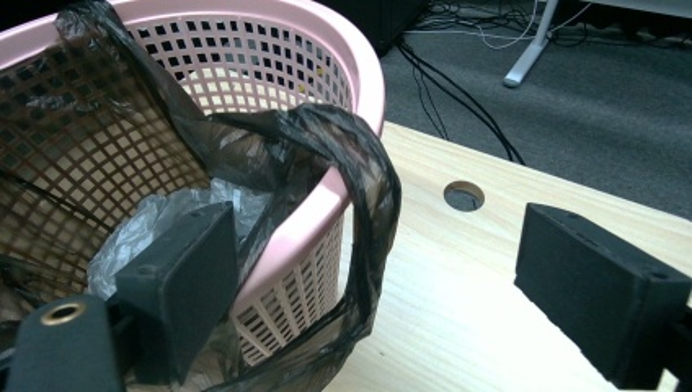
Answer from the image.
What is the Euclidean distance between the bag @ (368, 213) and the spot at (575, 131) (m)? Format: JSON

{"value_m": 1.577}

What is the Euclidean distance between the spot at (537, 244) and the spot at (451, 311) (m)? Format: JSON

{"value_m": 0.287}

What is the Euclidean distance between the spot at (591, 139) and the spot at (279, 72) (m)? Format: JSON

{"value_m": 1.488}

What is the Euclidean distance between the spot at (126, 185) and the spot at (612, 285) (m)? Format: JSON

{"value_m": 0.339}

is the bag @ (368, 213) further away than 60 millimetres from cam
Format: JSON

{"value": true}

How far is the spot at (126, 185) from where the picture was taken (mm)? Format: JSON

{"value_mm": 305}

